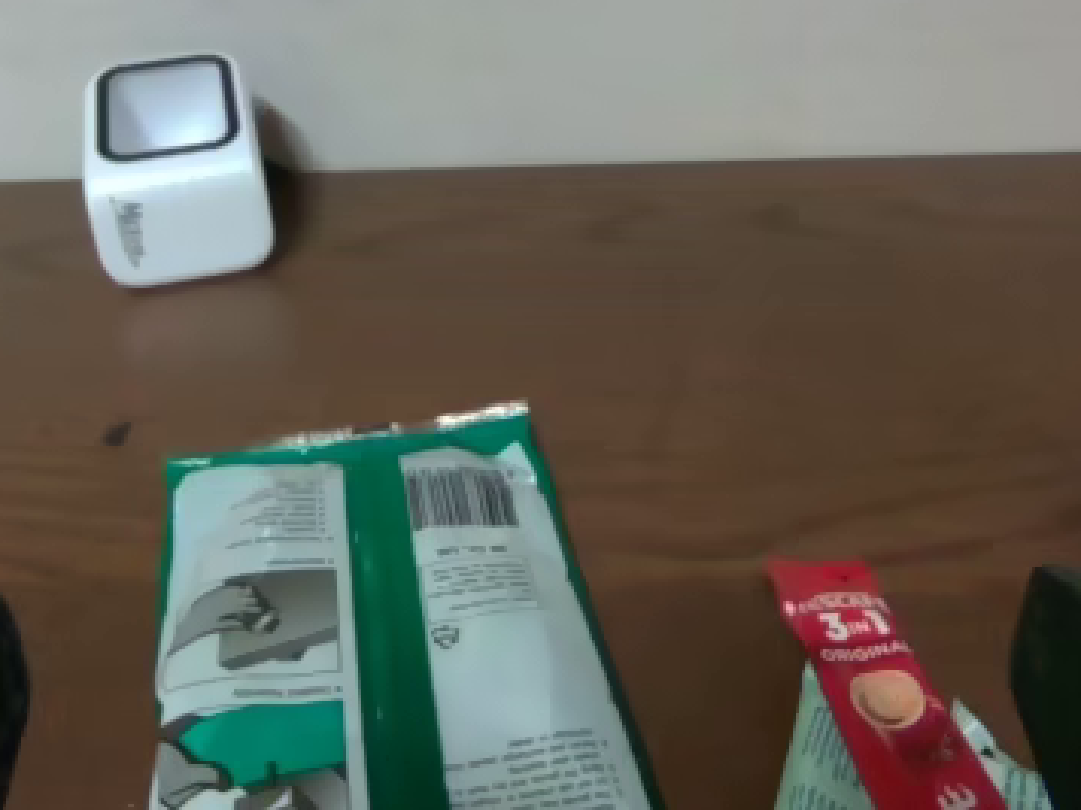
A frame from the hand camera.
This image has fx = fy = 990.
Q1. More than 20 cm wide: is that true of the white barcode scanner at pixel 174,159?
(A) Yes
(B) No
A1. (B) No

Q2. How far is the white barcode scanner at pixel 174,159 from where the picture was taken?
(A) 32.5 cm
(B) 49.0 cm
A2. (B) 49.0 cm

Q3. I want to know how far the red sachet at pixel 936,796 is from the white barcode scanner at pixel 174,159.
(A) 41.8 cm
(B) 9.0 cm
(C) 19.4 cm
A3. (A) 41.8 cm

